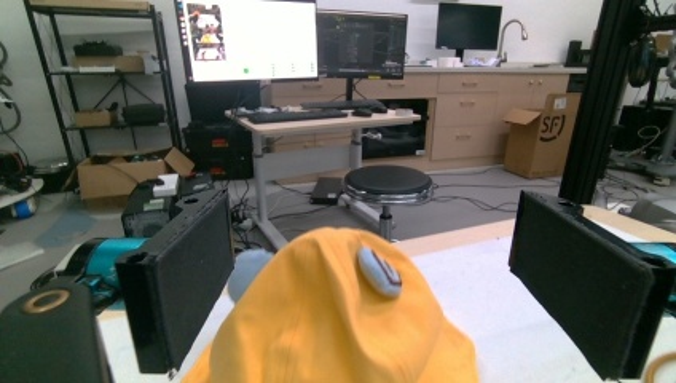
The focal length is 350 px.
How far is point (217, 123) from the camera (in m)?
2.643
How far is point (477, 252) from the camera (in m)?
0.457
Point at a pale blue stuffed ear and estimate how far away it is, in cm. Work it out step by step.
Location: (252, 259)
Edge pixels: (228, 289), (260, 249)
Span in the image = √((260 − 228)² + (289 − 249)²) = 51 px
Physical span ≈ 3.6 cm
Depth = focal length × physical span ÷ span in the image = 350 × 3.6 ÷ 51 = 24.7 cm
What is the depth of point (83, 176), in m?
2.104
